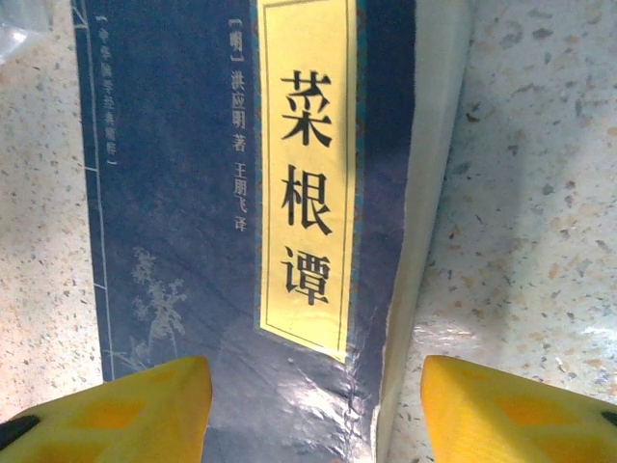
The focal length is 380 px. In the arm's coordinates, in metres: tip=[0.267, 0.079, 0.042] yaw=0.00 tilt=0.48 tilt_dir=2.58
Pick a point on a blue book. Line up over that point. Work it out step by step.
Blue book: at (257, 204)
Spot straight below the gripper: (345, 336)
Gap right in the image ≈ -0.027 m
Gap up in the image ≈ 0.038 m
Image right, in the arm's axes = (cos(yaw), sin(yaw)) = (cos(0.00), sin(0.00)) = (1.000, 0.000)
Image up, in the arm's axes = (-sin(yaw), cos(yaw)) = (0.000, 1.000)
Move = gap right * image right + gap up * image up = -0.027 * (1.000, 0.000) + 0.038 * (0.000, 1.000) = (-0.027, 0.038) m
New position = tip + move = (0.267, 0.079) + (-0.027, 0.038) = (0.240, 0.117) m
Distance to move = sqrt((-0.027)^2 + 0.038^2) = 0.047 m
Lined up before the move (within 0.02 m)? 0.047 >= 0.02, so no
